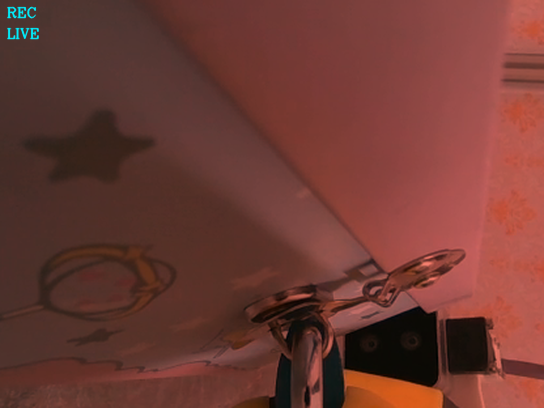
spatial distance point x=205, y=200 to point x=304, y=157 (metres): 0.013
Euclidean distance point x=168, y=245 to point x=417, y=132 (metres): 0.036
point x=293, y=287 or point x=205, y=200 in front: point x=205, y=200
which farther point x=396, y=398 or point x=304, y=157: point x=396, y=398
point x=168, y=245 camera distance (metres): 0.069
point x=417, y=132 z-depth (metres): 0.067
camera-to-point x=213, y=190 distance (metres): 0.062
